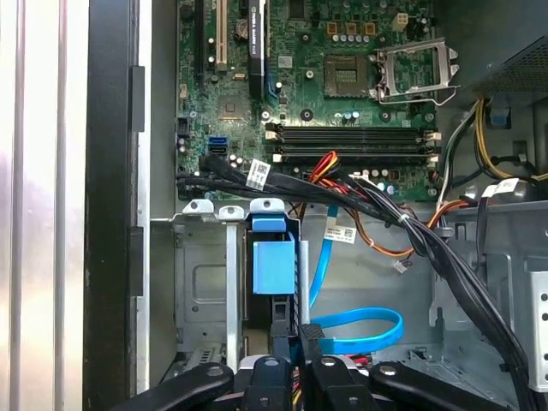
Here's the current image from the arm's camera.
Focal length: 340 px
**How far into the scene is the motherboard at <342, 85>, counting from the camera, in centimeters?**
32.0 centimeters

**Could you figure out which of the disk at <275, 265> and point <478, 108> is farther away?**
point <478, 108>

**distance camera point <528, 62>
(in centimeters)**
24.6 centimeters

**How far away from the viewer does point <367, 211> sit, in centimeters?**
25.9 centimeters

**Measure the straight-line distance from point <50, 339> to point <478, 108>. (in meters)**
0.452 meters

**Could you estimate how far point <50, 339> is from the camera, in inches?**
12.3 inches

